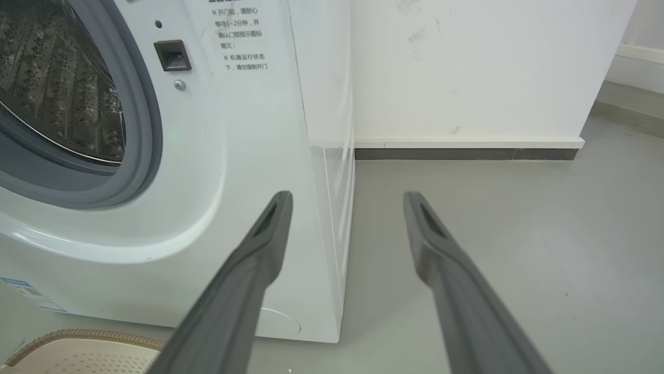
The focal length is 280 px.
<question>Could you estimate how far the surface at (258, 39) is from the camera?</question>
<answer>It's 7.2 inches away.</answer>
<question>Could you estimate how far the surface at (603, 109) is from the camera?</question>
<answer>It's 40.5 inches away.</answer>
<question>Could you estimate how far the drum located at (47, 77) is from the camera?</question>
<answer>It's 20.6 inches away.</answer>
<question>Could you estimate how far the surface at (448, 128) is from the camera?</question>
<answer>It's 32.7 inches away.</answer>
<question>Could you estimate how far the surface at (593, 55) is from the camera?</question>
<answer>It's 25.9 inches away.</answer>
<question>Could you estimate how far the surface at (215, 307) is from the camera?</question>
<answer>It's 2.6 inches away.</answer>
